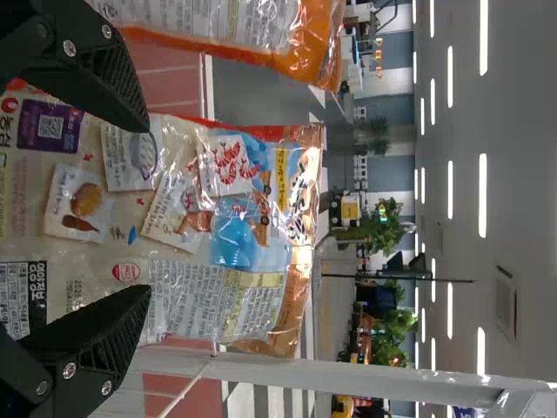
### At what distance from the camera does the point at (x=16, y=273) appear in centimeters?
The camera is 18.0 centimetres from the point at (x=16, y=273).

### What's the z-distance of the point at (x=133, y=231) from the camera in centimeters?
Close to 19.2 centimetres.

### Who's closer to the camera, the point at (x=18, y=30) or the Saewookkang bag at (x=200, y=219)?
The point at (x=18, y=30) is in front.

